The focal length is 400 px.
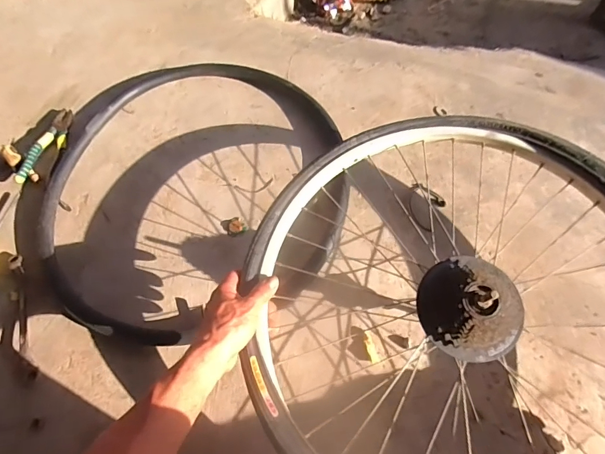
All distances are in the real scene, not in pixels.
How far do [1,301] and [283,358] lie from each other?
1.623ft

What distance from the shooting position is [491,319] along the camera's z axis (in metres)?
0.472

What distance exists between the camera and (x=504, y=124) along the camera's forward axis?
2.012 ft

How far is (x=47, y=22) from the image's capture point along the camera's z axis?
106.7 cm

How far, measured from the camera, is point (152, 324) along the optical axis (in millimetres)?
643

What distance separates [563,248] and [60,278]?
0.852 metres

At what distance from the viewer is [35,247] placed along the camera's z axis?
0.709m

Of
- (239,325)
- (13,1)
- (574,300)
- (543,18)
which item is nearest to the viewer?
(239,325)

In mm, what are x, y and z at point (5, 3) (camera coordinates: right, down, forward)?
(-831, -626, 1125)

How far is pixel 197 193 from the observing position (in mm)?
765

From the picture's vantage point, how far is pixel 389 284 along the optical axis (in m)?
0.650

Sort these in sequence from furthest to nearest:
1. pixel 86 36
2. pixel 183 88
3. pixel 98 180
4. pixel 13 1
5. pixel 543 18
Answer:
pixel 543 18 → pixel 13 1 → pixel 86 36 → pixel 183 88 → pixel 98 180

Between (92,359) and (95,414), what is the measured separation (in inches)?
3.23

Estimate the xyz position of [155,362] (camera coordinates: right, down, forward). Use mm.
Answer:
(-230, 211, 628)

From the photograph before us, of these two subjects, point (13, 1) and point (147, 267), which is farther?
point (13, 1)

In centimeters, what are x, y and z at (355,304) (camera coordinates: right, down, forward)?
(8.4, 12.4, 64.4)

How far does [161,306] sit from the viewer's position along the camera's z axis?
66.4 cm

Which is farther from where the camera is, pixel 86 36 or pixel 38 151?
pixel 86 36

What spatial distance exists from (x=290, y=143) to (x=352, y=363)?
0.439 m

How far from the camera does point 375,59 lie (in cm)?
94.1

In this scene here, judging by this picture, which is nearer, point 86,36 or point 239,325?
point 239,325

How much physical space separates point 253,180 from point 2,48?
818mm

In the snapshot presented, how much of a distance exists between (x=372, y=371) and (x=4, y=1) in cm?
137.8
